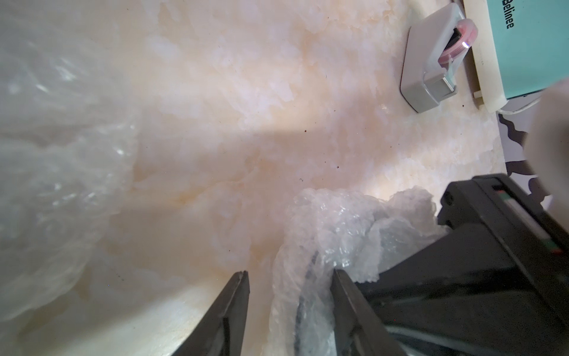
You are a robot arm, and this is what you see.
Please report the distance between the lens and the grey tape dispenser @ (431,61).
The depth is 23.2cm.
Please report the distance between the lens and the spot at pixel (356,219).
The depth is 11.1cm.
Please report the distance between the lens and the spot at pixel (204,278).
The depth is 11.8cm.
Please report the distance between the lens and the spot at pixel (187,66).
The depth is 12.4cm.
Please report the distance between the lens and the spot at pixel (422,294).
The depth is 9.2cm.
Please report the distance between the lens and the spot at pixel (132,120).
The depth is 10.7cm.
